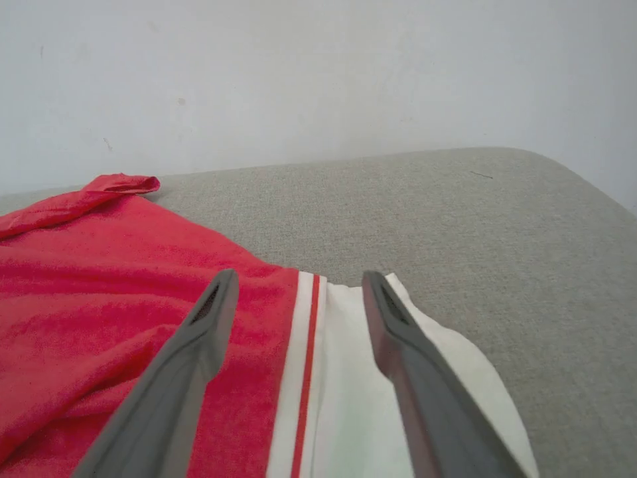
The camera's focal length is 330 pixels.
[request] Would the pale wall at (275,67) be more than 23 centimetres from the camera in this shot? Return a boolean.
[reply] True
[request] please estimate depth for the white sleeve at (356,399)
In centimeters, please.
[reply] 15 centimetres.
[request] What's the camera depth reading for point (635,94)? In centimeters, please.
[reply] 48 centimetres.
